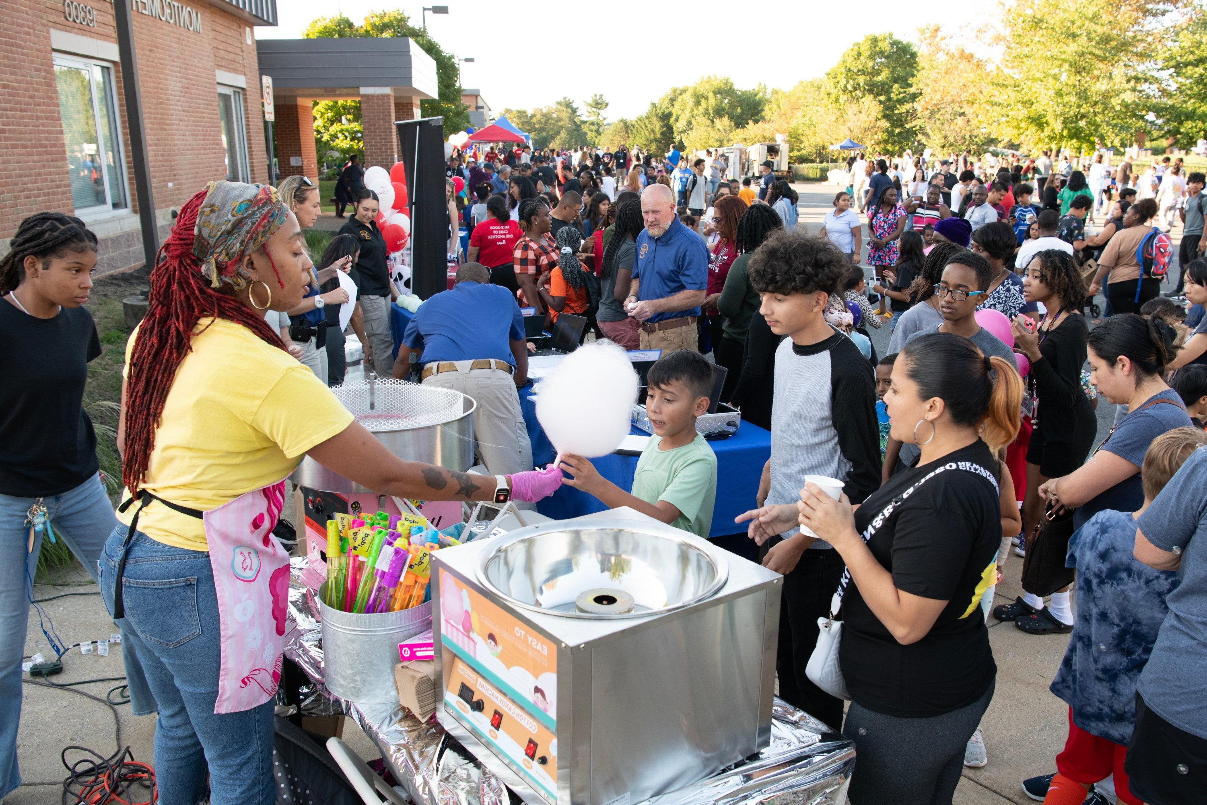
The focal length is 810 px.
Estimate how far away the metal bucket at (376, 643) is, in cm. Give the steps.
Opposite edges: (321, 623), (431, 623)
True size ≈ 25.4 cm
Size in the image = 431 - 321 = 110 px
Distance from the camera = focal length × true size / size in the image = 810 × 25.4 / 110 = 187.0 cm
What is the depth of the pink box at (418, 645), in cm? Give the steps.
Opposite edges: (398, 645), (434, 645)
True size ≈ 8.2 cm
Size in the image = 434 - 398 = 36 px
Distance from the camera = focal length × true size / size in the image = 810 × 8.2 / 36 = 184.5 cm
